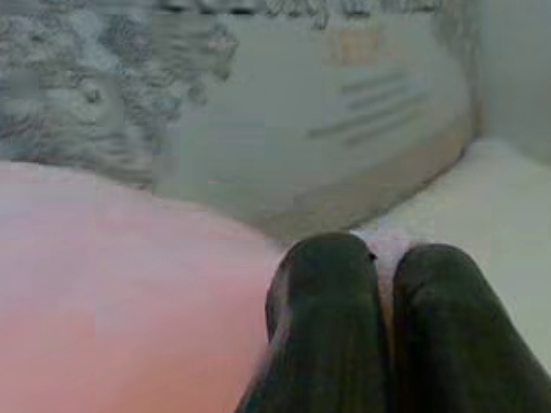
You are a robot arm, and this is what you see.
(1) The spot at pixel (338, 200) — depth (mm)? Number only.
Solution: 827
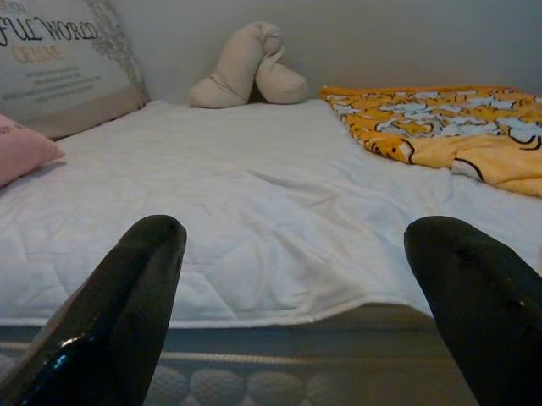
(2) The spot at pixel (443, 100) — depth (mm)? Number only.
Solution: 1226
